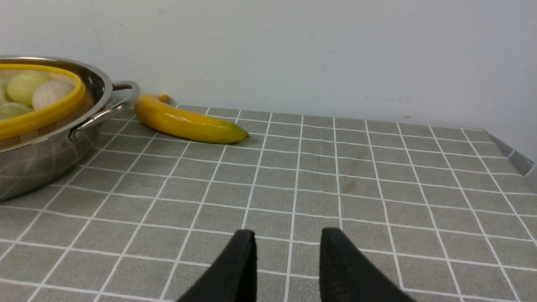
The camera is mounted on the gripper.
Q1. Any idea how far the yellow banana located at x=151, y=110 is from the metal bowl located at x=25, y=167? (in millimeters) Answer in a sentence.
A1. A straight line from the yellow banana located at x=151, y=110 to the metal bowl located at x=25, y=167 would be 166 millimeters long.

